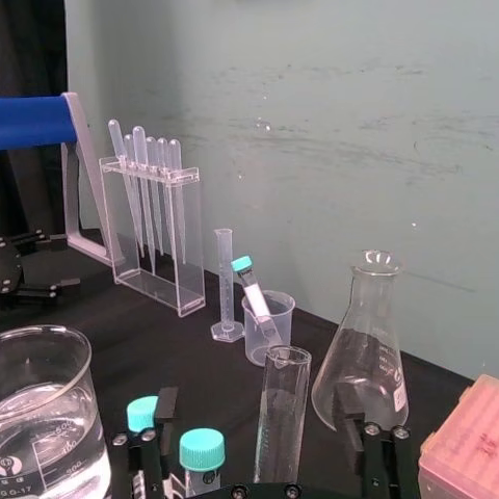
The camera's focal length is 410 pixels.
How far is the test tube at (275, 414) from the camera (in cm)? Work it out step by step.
Actual span ≈ 1.7 cm
Opposite edges: (260, 413), (303, 417)
Span in the image = √((303 − 260)² + (417 − 413)²) = 43 px
Distance from the camera = focal length × actual span / span in the image = 410 × 1.7 / 43 = 16.2 cm
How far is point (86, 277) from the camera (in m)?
0.654
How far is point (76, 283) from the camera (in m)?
0.413
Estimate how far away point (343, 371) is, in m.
0.343
